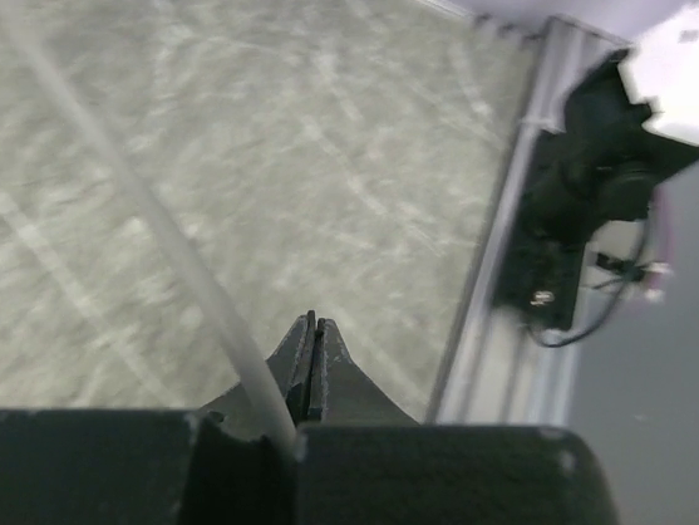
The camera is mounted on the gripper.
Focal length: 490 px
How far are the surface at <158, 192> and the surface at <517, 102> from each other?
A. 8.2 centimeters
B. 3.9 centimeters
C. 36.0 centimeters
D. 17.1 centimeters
C. 36.0 centimeters
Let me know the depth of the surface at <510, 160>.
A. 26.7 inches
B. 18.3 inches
B. 18.3 inches
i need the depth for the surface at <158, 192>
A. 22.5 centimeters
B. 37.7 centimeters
B. 37.7 centimeters
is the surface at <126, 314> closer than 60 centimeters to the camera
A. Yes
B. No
A. Yes
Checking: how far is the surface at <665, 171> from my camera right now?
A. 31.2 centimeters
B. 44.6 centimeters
A. 31.2 centimeters
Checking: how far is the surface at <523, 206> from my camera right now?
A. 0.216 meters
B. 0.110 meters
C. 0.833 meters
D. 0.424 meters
D. 0.424 meters
